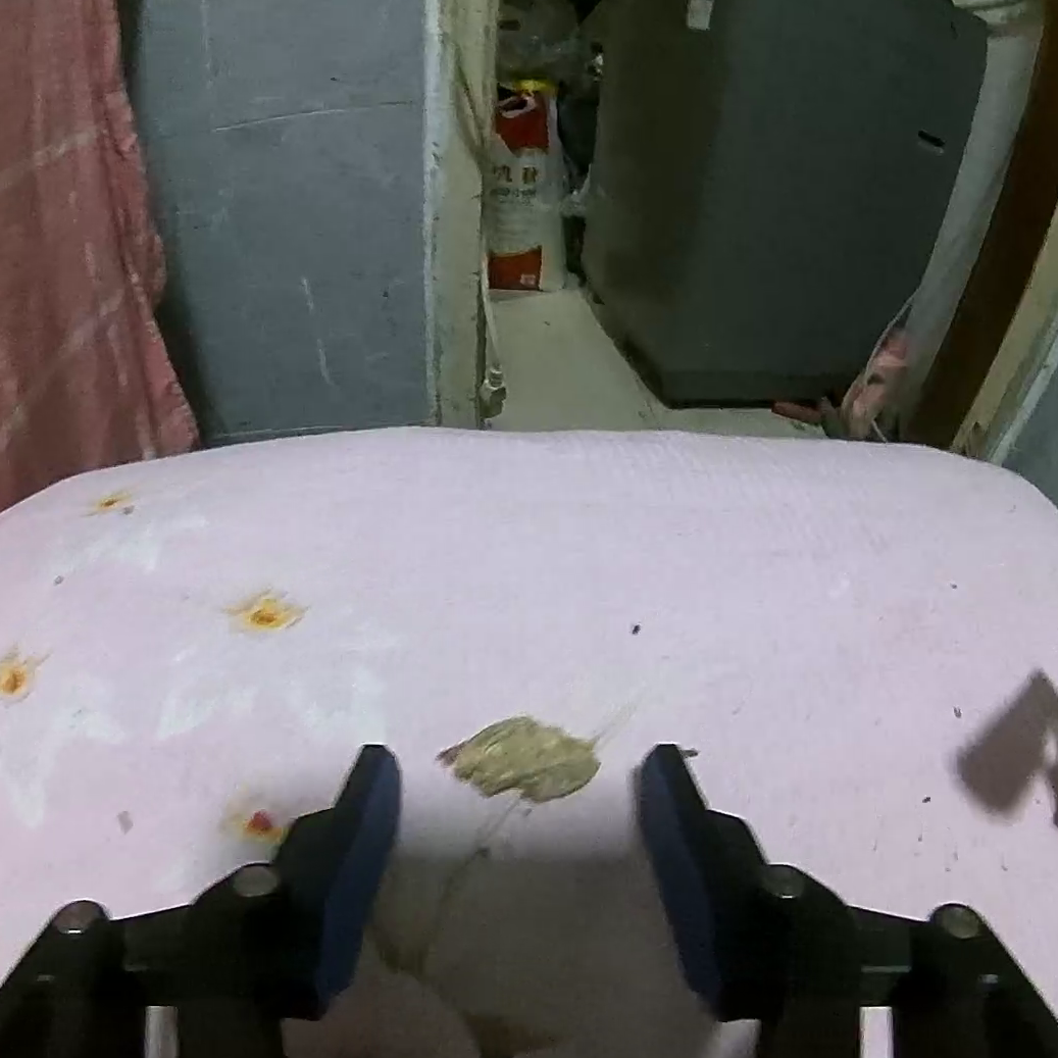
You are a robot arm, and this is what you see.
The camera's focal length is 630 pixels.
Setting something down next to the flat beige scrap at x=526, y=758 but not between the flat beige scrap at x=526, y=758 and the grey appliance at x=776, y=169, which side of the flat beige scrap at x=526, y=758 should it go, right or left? Left.
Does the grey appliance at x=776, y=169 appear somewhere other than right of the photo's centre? No.
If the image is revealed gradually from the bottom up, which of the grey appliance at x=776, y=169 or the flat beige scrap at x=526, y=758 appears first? The flat beige scrap.
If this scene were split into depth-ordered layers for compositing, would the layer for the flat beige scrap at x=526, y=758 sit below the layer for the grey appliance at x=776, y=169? No.
